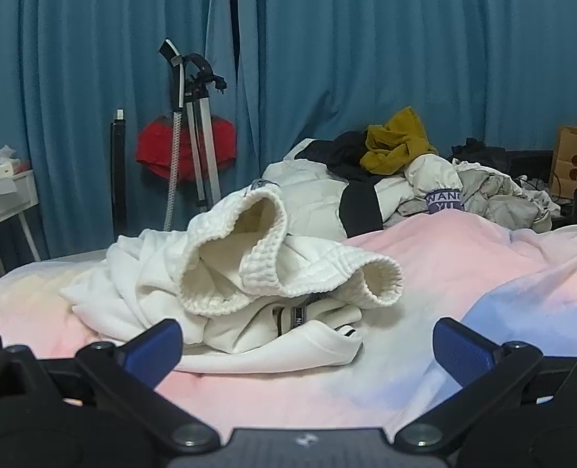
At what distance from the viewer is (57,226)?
1.72 meters

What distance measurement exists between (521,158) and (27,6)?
2.44 metres

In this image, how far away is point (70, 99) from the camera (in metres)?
1.53

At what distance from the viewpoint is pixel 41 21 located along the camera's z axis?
4.595ft

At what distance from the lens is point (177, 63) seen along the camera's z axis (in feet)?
4.11

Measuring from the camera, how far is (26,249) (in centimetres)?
170.9

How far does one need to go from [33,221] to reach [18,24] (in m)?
1.04

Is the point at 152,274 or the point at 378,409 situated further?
the point at 152,274

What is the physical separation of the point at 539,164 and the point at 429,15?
0.80 m

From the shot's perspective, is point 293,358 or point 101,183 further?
point 101,183

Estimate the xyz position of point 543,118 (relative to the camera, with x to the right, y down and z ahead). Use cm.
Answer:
(114.2, -52.8, 144.4)

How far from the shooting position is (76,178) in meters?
1.64

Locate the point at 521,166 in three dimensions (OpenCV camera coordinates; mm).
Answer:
(977, -289, 1427)

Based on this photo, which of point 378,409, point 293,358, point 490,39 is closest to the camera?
point 378,409

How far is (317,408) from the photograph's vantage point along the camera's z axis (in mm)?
334

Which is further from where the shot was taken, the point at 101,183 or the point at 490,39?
the point at 101,183

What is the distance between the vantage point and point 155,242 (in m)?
0.47

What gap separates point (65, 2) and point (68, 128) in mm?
621

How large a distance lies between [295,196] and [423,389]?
91.3 cm

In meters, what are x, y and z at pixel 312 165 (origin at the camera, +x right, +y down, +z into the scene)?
(0.081, -0.238, 1.350)

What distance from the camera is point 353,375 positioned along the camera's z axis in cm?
37.3

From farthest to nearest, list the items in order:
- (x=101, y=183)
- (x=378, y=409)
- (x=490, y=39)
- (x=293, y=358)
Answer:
(x=101, y=183) → (x=490, y=39) → (x=293, y=358) → (x=378, y=409)

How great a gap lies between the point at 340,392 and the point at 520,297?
24.0 centimetres
